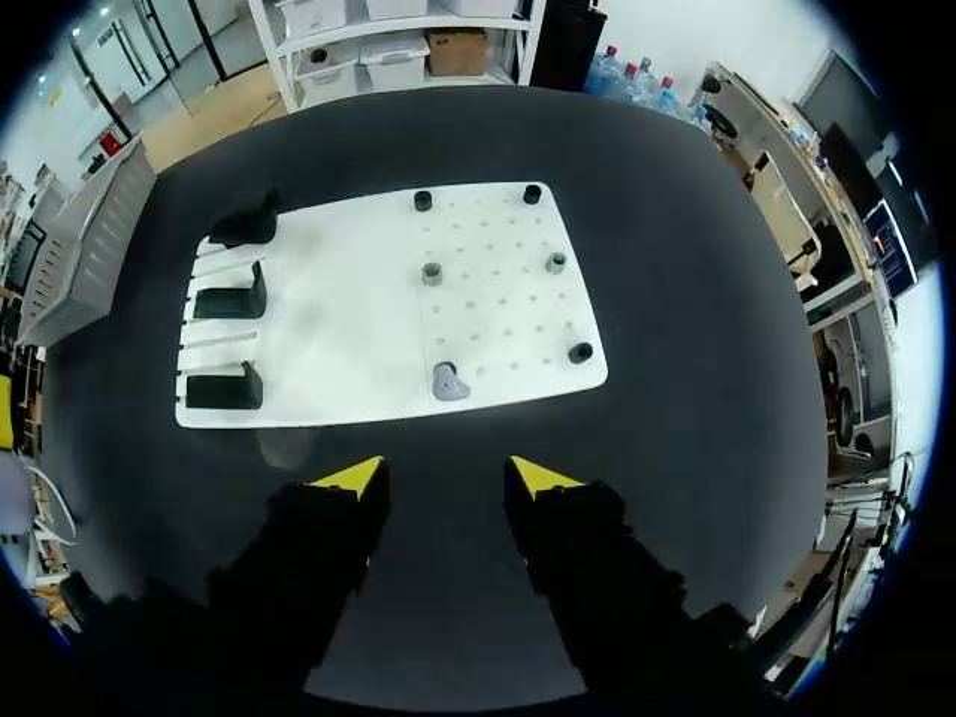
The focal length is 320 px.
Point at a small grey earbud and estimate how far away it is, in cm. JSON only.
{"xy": [450, 383], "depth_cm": 14.3}
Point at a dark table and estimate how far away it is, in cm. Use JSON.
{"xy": [672, 450], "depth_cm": 17.3}
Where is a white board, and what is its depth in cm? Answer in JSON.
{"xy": [345, 314], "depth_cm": 18.3}
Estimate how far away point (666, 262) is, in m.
0.213
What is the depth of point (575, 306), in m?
0.191
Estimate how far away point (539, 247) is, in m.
0.202
